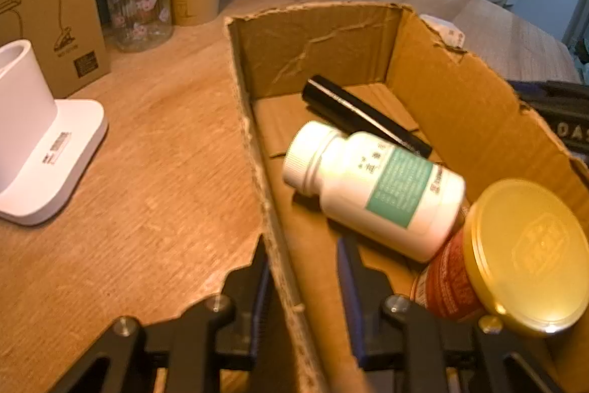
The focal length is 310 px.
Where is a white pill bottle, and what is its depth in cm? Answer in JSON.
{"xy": [370, 185], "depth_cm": 11.8}
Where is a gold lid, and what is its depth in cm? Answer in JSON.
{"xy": [527, 251], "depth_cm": 7.4}
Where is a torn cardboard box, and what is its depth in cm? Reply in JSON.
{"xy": [379, 51], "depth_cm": 20.7}
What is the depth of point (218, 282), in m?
0.127
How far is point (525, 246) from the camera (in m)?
0.075
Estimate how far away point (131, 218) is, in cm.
14.2
